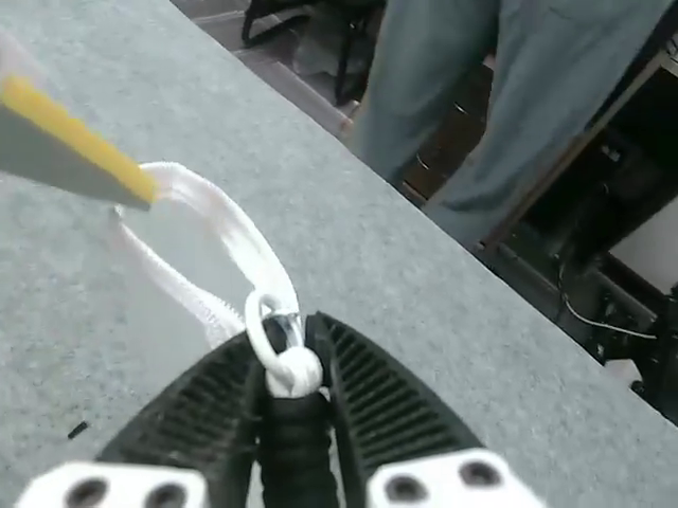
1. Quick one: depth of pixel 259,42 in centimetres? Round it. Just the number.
173
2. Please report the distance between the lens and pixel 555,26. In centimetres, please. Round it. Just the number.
67
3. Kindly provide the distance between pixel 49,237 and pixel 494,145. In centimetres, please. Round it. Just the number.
72
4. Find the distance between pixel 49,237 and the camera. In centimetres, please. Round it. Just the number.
39
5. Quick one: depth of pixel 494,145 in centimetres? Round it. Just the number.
86
